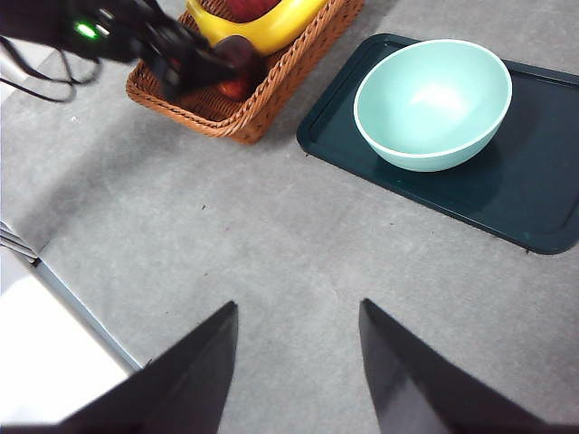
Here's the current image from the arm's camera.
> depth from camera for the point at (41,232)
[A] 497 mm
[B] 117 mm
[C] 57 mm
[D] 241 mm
[A] 497 mm
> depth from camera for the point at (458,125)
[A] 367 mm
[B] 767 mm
[A] 367 mm
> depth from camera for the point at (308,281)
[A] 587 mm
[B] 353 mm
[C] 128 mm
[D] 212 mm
[B] 353 mm
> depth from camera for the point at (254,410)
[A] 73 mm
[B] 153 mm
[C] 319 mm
[C] 319 mm
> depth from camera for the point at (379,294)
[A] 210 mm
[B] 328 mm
[B] 328 mm
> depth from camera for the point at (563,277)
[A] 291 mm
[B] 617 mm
[A] 291 mm
